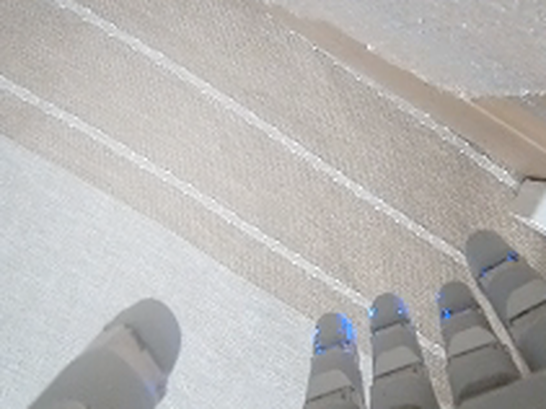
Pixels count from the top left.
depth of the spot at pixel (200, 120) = 28 in
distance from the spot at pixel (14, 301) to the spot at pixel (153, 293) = 7 in
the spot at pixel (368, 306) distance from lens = 28 in
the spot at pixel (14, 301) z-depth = 29 in
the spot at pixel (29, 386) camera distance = 29 in
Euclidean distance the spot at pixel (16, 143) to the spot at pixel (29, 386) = 11 in
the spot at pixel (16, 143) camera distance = 28 in
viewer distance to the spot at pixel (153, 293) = 29 in
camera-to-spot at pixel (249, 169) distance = 28 in
